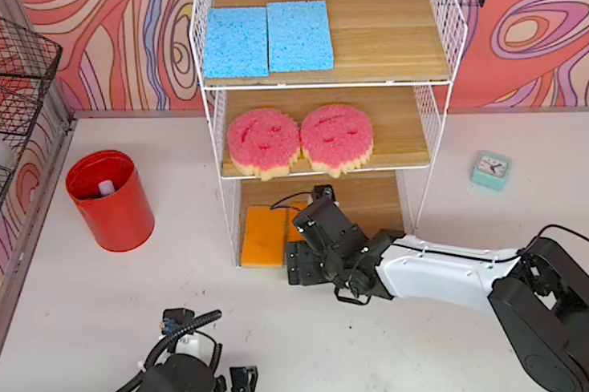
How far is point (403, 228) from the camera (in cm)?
104.5
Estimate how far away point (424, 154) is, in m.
0.838
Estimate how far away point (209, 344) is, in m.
0.670
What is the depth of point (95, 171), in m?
0.967
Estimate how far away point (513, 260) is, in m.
0.577
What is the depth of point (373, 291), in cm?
73.6
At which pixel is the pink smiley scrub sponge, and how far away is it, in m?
(264, 141), 0.807 m
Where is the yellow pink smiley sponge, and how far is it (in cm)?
(338, 139), 80.4 cm
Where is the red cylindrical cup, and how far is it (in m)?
(106, 185), 1.005 m
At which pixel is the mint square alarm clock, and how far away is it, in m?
(493, 171), 1.113 m
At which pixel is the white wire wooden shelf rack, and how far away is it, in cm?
(321, 62), 69.6 cm
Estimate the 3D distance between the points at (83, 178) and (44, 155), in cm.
30.4
